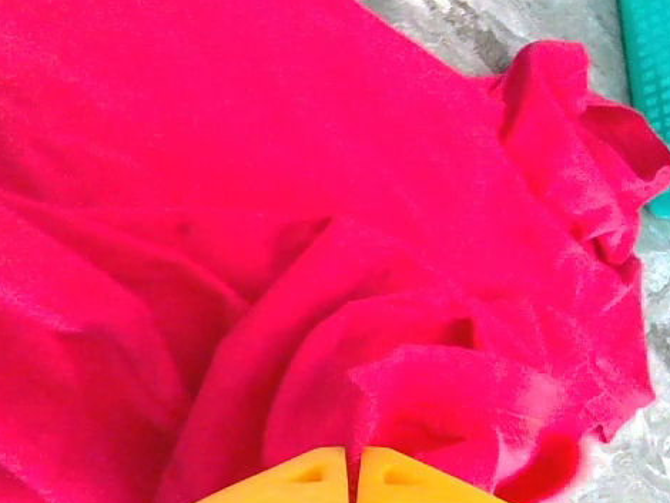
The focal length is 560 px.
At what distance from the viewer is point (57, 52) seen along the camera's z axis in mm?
187

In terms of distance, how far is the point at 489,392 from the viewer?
0.155 m

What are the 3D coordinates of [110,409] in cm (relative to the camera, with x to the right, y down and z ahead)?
(-6.8, 4.8, 16.7)

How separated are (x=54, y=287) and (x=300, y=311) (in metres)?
0.080

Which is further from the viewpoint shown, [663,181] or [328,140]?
[663,181]

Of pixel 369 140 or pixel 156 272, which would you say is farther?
pixel 369 140

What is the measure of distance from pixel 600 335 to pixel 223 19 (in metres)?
0.303

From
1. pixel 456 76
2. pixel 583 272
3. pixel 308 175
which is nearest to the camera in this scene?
pixel 308 175

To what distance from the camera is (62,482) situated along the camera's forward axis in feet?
0.505

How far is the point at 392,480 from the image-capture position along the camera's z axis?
7.9cm

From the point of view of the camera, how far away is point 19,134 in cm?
17.6

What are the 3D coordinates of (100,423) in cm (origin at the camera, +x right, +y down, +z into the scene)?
(-7.0, 5.1, 16.4)

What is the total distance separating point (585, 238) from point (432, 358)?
25.6 cm

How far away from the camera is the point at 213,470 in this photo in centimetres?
16.5

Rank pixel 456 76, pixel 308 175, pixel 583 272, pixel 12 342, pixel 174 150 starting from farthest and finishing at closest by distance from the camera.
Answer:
1. pixel 583 272
2. pixel 456 76
3. pixel 308 175
4. pixel 174 150
5. pixel 12 342

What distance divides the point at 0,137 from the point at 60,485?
105 millimetres

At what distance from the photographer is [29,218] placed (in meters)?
0.168

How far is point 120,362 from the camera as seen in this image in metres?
0.170

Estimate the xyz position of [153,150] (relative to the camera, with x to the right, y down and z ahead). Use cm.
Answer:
(-6.5, -3.6, 20.2)

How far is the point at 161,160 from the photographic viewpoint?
204 millimetres

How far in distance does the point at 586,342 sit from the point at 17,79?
0.318 metres

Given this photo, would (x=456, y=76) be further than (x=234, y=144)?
Yes

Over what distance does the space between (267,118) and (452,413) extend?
0.471 feet
